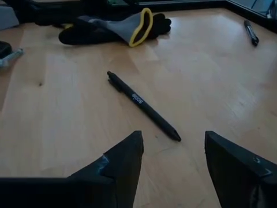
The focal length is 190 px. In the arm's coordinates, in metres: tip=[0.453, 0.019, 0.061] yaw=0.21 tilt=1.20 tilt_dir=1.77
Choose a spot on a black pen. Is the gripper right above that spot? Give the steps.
Black pen: pixel (142, 107)
Where the gripper would land: (167, 188)
Error right in the image ≈ -0.026 m
Error up in the image ≈ 0.090 m
Image right, in the arm's axes = (cos(yaw), sin(yaw)) = (cos(0.21), sin(0.21)) = (0.978, 0.208)
Image up, in the arm's axes = (-sin(yaw), cos(yaw)) = (-0.208, 0.978)
Move = error right × image right + error up × image up = -0.026 × (0.978, 0.208) + 0.090 × (-0.208, 0.978) = (-0.044, 0.083) m
Target = tip + move = (0.453, 0.019) + (-0.044, 0.083) = (0.409, 0.102) m
Length of the move = √((-0.044)² + 0.083²) = 0.094 m
Lined up (within 0.02 m)? 0.094 ≥ 0.02, so no
